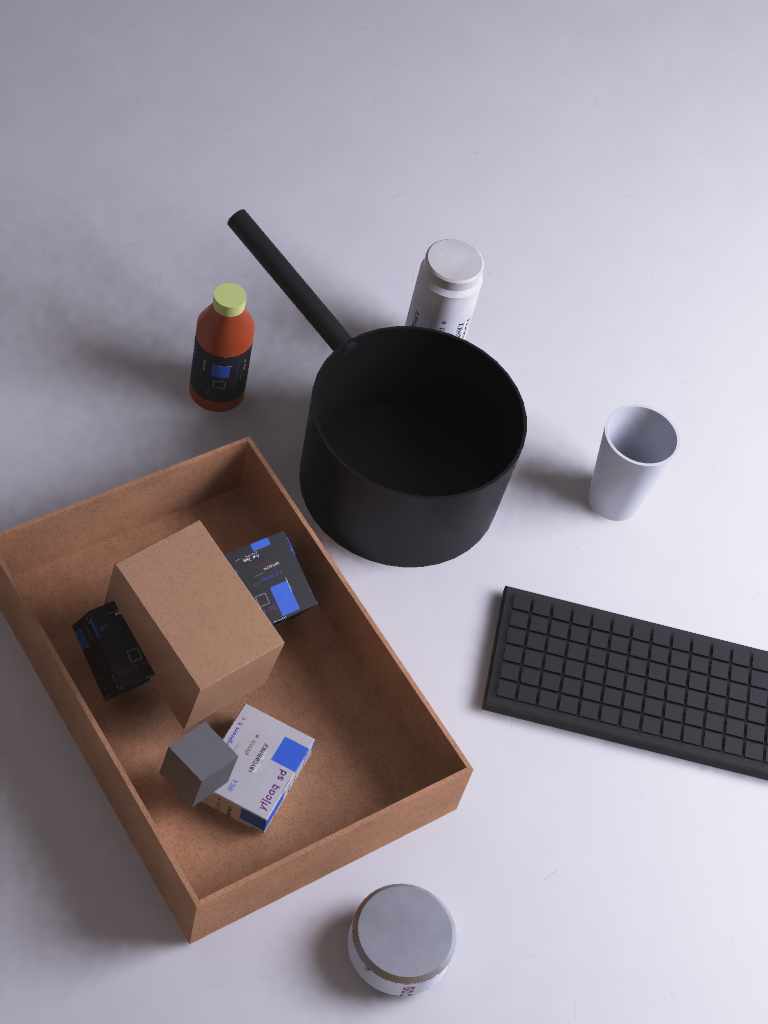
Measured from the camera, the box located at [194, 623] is 5.0 ft away.
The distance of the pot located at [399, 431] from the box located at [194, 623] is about 1.3 ft.
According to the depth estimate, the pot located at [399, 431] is 6.0 ft from the camera.
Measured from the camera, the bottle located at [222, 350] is 5.7 ft away.
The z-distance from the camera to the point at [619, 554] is 5.9 ft.
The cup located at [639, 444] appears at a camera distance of 5.9 ft.
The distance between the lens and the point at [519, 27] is 7.3 ft.
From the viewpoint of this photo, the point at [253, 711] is 5.2 ft away.
